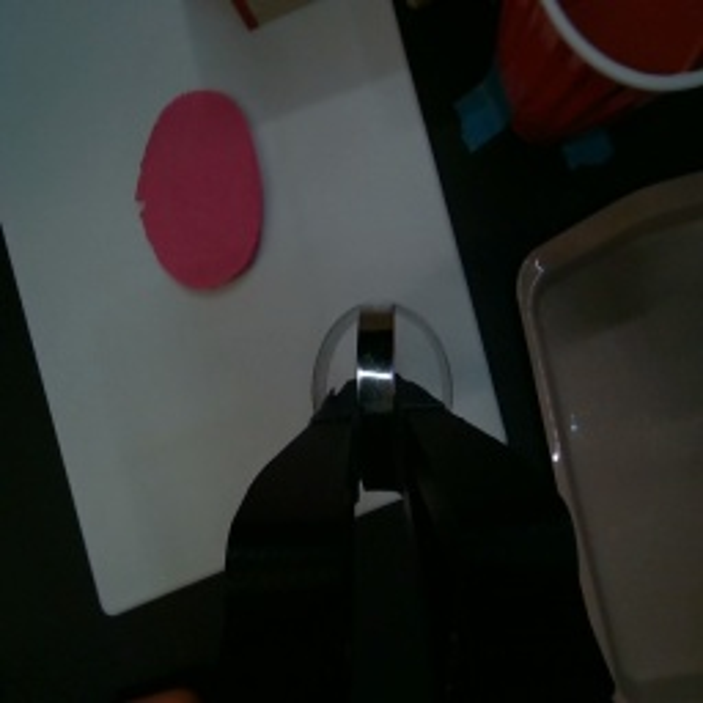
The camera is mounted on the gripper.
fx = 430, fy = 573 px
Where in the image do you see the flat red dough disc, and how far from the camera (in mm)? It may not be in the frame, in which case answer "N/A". column 201, row 188, 265 mm
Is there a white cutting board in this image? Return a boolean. true
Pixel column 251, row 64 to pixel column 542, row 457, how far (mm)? 248 mm
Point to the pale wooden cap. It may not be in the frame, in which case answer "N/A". N/A
